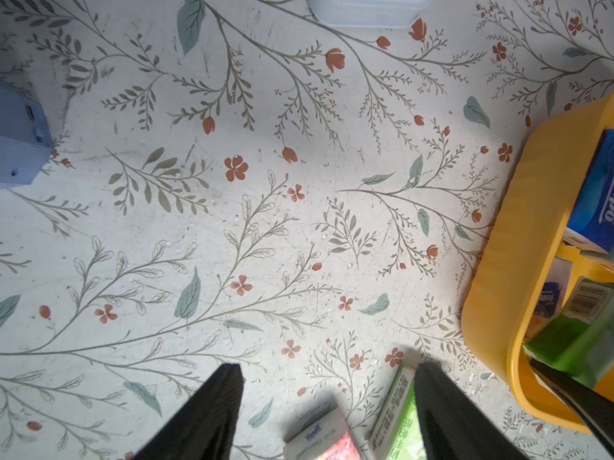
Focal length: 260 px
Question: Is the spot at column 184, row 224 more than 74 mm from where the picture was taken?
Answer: yes

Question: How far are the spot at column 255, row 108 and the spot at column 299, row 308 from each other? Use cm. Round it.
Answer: 14 cm

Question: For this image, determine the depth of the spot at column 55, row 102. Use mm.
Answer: 166 mm

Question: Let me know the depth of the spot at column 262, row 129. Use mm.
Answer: 187 mm

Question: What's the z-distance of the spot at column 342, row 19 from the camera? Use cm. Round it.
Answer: 18 cm

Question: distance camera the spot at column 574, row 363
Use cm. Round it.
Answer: 15 cm

